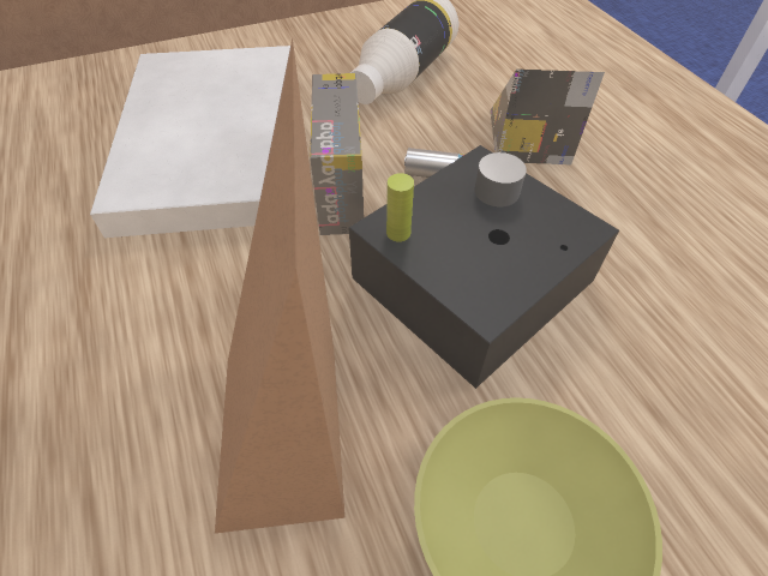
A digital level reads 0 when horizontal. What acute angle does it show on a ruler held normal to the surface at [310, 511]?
0 deg
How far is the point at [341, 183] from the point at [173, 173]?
0.133 m
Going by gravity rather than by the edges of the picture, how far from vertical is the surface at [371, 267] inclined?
0 deg
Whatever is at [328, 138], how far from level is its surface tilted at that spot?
0 deg
